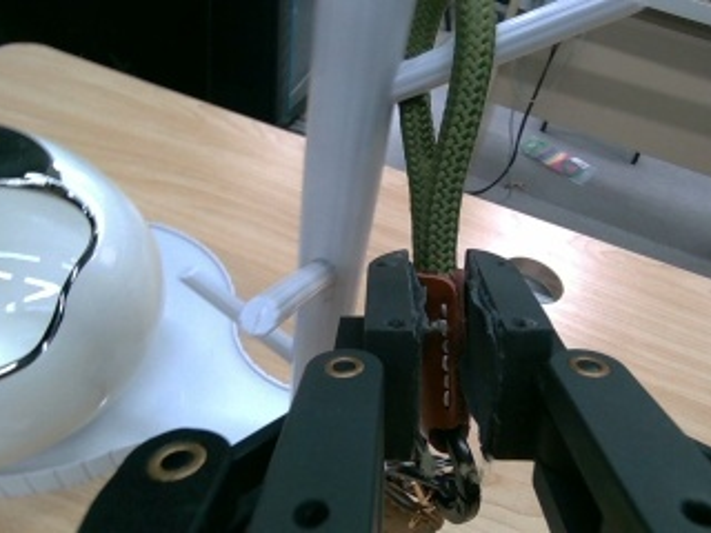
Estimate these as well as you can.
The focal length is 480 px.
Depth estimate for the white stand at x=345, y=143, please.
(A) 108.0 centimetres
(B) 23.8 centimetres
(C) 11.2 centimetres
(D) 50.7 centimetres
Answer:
C
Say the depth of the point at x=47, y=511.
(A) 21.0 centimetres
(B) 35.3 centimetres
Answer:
A
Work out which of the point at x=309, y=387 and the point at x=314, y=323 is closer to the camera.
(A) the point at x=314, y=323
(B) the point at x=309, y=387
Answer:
B
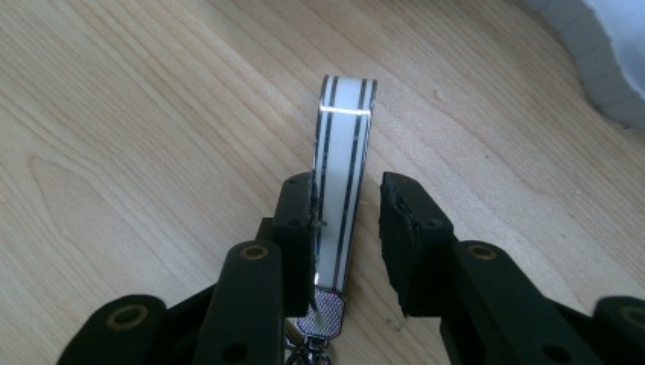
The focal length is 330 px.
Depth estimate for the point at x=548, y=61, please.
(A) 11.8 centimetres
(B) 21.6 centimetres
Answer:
A
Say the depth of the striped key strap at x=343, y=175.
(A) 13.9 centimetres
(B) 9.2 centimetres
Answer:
B
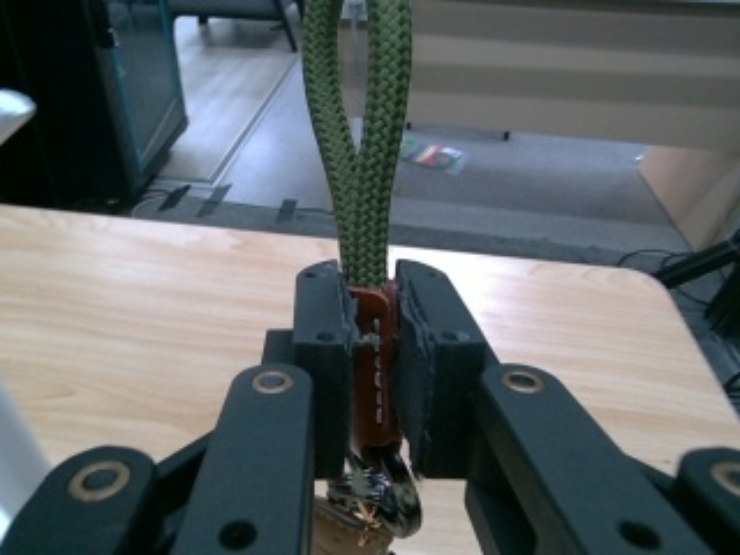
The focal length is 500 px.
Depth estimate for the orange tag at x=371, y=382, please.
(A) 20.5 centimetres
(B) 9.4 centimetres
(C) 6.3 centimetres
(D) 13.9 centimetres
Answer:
B
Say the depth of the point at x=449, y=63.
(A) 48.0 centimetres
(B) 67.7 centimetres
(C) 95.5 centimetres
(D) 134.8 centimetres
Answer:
D
